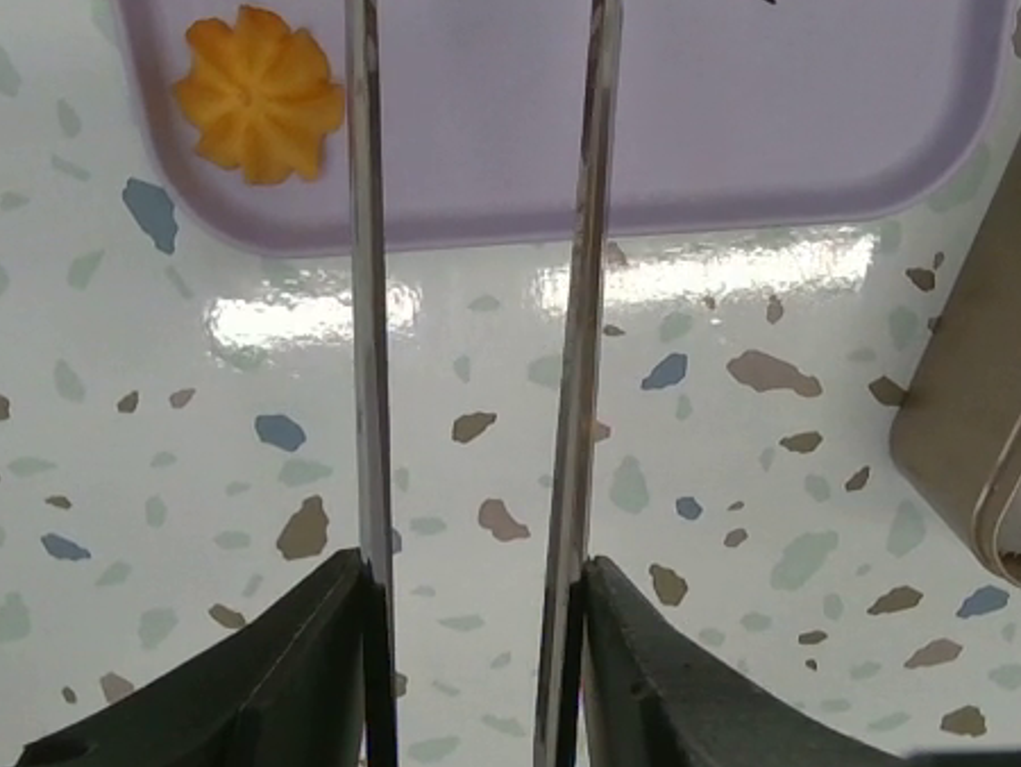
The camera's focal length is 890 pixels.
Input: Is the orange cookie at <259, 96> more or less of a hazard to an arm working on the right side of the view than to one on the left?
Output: less
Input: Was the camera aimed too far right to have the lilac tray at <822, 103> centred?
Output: no
